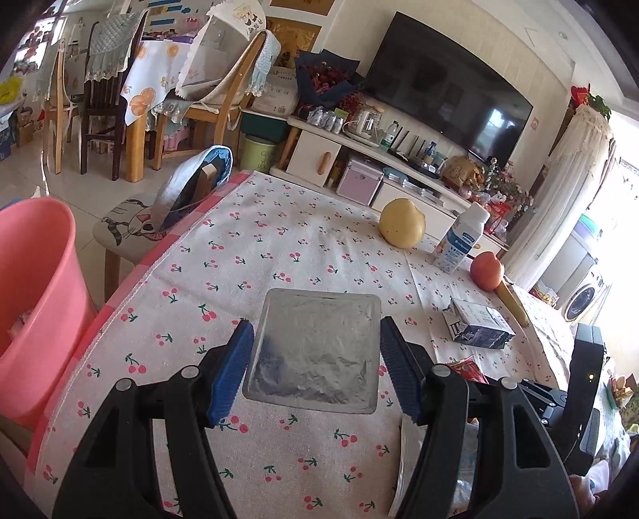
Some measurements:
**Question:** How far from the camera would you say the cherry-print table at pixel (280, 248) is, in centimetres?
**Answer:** 28.3 centimetres

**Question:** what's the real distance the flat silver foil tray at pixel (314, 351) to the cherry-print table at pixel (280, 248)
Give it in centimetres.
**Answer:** 18.5 centimetres

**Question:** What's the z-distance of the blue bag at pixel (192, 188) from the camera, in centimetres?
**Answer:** 39.3 centimetres

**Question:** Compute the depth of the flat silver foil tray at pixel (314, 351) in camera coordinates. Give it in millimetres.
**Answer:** 112 millimetres

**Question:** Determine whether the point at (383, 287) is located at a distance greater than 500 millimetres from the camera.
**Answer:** No

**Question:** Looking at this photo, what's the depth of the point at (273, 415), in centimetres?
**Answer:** 14.0 centimetres

